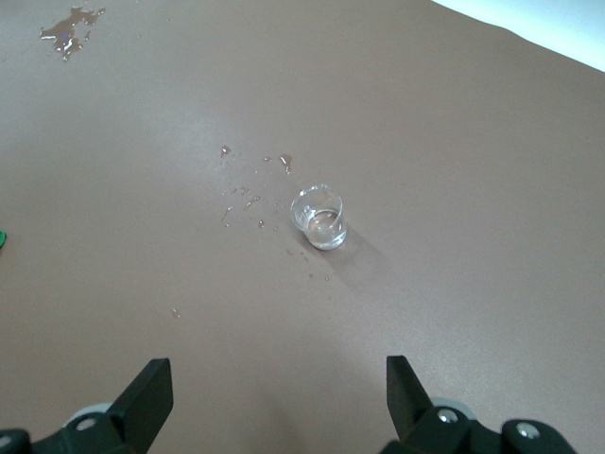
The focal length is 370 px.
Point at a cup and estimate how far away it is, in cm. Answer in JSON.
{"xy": [316, 210], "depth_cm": 41.7}
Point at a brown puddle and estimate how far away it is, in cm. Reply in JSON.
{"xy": [66, 43], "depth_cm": 66.9}
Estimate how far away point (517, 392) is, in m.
0.309
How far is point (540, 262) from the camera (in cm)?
34.2
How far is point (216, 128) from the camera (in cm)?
50.2
